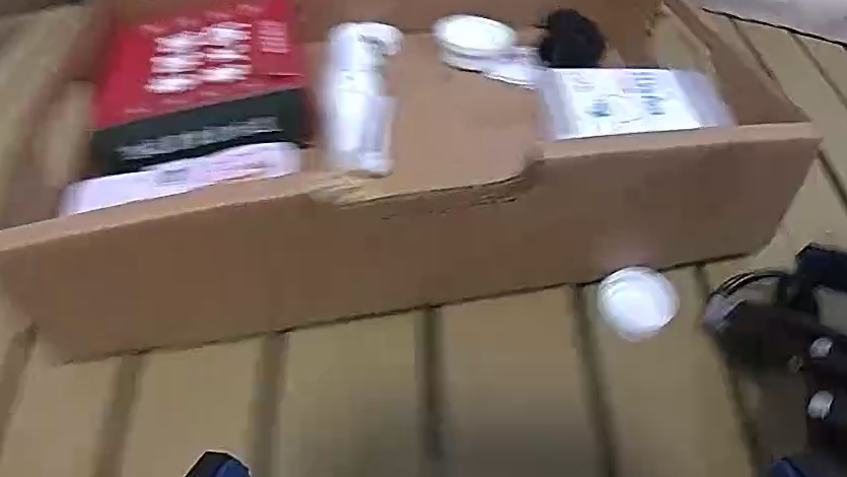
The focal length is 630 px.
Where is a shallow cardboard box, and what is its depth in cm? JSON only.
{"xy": [412, 234], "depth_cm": 20.7}
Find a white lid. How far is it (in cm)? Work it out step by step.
Pixel: (640, 300)
Endpoints: (611, 275), (664, 328)
Apparent size = sqrt((664 - 611)^2 + (328 - 275)^2) = 75 px
Actual size: about 3.0 cm
Distance from the camera = focal length * actual size / apparent size = 630 * 3.0 / 75 = 25.2 cm
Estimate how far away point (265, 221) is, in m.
0.179
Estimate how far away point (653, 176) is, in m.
0.212
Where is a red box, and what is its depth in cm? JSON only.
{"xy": [199, 62], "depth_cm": 26.8}
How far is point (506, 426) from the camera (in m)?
0.209
